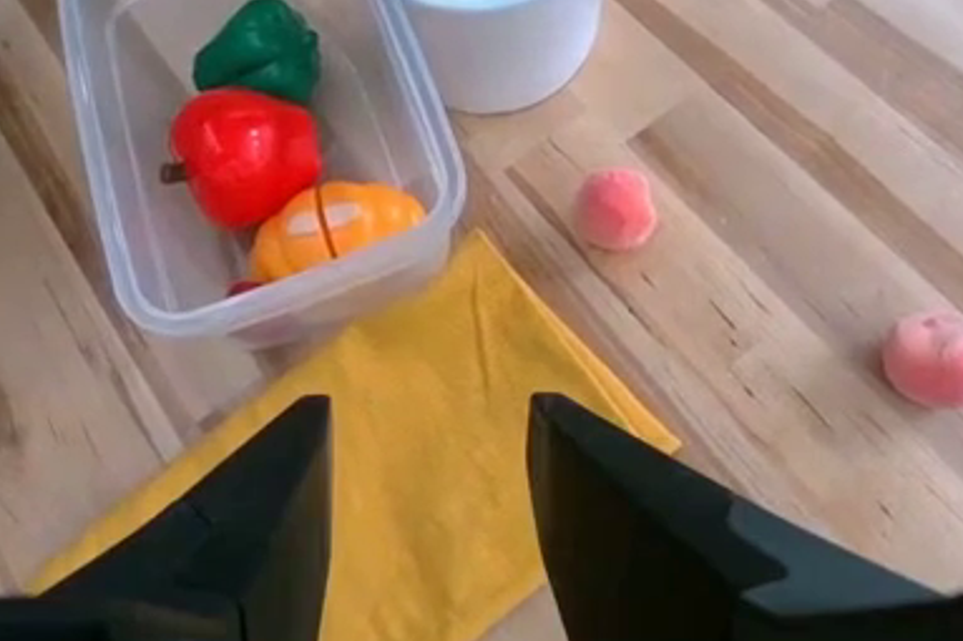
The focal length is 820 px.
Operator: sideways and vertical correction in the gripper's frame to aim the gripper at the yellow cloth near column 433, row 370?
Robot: 16 mm right and 85 mm down
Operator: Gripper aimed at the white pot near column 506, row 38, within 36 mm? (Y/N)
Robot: N
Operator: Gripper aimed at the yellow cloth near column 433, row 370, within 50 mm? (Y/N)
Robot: N
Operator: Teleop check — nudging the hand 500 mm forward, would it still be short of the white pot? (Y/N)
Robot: N
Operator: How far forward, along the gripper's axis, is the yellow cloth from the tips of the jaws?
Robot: 189 mm
